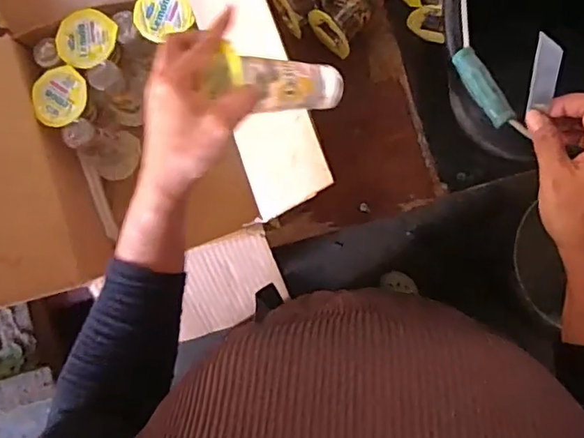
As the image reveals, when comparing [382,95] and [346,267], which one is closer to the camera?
[382,95]

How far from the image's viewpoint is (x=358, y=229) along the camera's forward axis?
1452 mm

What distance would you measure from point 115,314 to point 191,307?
274mm

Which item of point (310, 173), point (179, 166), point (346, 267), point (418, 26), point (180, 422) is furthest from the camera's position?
point (346, 267)

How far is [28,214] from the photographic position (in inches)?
25.85

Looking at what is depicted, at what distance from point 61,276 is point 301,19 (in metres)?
0.461

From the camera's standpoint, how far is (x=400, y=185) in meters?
0.772

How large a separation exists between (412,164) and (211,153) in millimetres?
412

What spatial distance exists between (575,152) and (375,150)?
14.86 inches

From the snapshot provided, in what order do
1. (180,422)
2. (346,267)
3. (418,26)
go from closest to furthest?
(180,422) → (418,26) → (346,267)

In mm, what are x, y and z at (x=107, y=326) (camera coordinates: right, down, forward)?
(-144, 84, 433)

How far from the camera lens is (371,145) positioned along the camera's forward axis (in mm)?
786

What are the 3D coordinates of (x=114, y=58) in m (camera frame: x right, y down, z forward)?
(-0.227, -0.205, 0.707)

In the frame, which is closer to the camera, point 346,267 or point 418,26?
point 418,26

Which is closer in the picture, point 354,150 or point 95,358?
point 95,358

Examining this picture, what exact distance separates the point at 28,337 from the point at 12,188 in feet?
0.794

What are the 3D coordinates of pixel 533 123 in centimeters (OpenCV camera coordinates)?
(19.4, -7.7, 44.2)

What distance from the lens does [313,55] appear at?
794 millimetres

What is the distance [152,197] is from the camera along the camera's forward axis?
42.6 cm

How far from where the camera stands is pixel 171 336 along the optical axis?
0.474 m

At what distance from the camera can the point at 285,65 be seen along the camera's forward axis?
47.9 cm

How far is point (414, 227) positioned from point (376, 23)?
0.733 metres

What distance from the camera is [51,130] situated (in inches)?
27.72
